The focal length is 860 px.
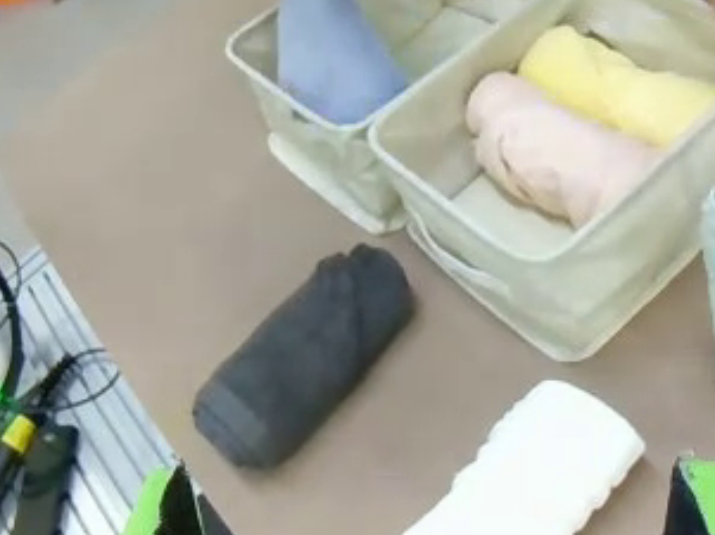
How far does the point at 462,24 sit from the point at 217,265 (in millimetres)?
373

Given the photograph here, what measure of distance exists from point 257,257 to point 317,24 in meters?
0.23

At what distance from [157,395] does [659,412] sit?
0.44 metres

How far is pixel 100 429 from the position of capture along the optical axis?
968 mm

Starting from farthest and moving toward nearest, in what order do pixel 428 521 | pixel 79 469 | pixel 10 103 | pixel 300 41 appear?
pixel 10 103 > pixel 79 469 > pixel 300 41 > pixel 428 521

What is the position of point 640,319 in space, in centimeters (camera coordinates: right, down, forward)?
(22.2, 4.3, 65.4)

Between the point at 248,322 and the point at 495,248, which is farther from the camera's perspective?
the point at 248,322

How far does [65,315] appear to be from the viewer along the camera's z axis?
109.0 cm

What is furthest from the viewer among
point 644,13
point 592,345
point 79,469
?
point 79,469

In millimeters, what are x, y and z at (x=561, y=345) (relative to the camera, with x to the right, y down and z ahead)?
(155, 61, 644)

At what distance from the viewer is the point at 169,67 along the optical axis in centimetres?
107.9

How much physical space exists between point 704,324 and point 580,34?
0.948ft

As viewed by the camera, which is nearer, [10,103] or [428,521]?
[428,521]

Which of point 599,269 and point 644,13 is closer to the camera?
point 599,269

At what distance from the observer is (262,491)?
2.246 ft

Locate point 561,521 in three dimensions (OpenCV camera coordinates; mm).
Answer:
(129, 165, 530)

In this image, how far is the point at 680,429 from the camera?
59.4 centimetres

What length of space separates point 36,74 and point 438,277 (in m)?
2.64

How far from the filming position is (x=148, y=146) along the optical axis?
0.99 metres

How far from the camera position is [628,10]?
2.373 feet

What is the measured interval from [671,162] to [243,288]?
42.1 centimetres

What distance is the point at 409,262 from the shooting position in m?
0.76

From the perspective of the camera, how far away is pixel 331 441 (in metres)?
0.69
